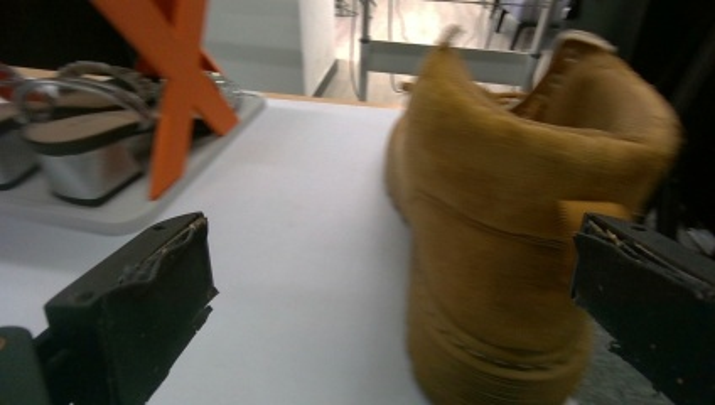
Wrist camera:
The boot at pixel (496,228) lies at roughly 13.8 centimeters from the camera.
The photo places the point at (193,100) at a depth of 30.4 centimeters.
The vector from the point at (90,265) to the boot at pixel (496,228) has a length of 25.6 centimeters.
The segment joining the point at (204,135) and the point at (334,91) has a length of 190.7 centimeters.
